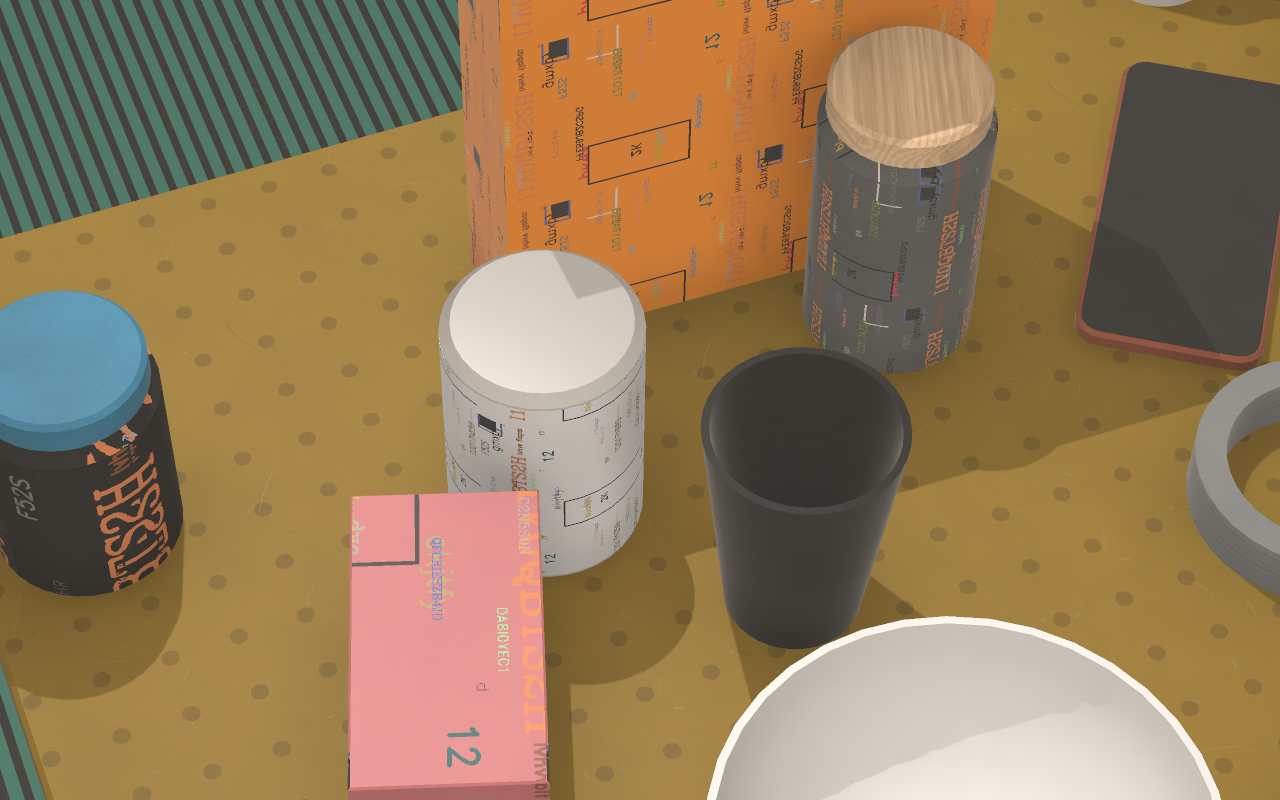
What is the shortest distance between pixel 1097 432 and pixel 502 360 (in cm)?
25.9

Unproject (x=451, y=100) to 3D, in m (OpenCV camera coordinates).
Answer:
(-0.149, -0.237, 2.513)

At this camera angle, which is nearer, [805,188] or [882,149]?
[882,149]

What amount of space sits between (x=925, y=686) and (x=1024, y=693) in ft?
0.114

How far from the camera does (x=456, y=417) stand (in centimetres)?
113.8

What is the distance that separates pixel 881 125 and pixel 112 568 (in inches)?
12.83

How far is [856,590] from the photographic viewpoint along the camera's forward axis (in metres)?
1.154

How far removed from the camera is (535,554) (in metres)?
1.107

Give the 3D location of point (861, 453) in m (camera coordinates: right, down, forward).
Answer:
(0.081, 0.019, 1.154)

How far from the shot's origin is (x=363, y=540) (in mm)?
1109

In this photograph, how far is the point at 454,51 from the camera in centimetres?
254.7

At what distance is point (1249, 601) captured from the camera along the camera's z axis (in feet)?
3.903

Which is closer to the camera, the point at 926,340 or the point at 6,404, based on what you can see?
the point at 6,404

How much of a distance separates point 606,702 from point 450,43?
145.6cm

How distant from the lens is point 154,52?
2542mm

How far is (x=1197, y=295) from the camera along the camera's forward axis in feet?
4.171

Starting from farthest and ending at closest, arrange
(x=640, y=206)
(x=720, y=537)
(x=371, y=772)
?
(x=640, y=206)
(x=720, y=537)
(x=371, y=772)
